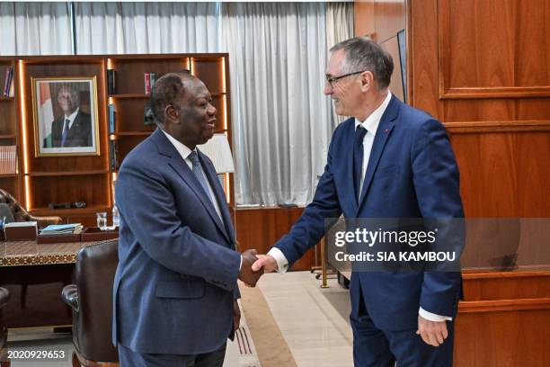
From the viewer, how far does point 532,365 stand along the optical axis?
9.26ft

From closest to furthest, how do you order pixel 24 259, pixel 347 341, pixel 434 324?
pixel 434 324 < pixel 24 259 < pixel 347 341

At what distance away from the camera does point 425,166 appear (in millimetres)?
1887

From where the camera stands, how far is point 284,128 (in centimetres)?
773

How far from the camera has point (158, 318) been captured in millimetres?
1921

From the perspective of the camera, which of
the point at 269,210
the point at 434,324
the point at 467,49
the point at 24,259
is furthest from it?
the point at 269,210

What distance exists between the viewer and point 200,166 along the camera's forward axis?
218cm

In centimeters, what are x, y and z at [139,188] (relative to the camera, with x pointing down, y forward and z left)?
(1, 187, 40)

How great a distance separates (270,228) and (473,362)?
457cm

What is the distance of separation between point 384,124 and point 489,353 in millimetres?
1347

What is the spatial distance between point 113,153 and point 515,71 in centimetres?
515

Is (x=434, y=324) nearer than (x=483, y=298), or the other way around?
(x=434, y=324)

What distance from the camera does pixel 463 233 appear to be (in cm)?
193

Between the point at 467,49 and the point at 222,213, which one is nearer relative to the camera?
the point at 222,213

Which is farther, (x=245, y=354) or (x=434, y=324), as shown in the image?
(x=245, y=354)

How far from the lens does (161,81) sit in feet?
6.78

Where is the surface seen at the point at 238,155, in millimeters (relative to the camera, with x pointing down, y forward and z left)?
(-344, 7688, 443)

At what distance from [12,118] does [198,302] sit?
5923mm

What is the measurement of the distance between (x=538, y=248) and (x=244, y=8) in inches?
219

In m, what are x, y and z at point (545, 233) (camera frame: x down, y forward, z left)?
(0.22, 2.79, -1.19)

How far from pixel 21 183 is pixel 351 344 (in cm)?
433

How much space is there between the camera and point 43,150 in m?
7.09

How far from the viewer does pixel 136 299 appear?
1950 mm
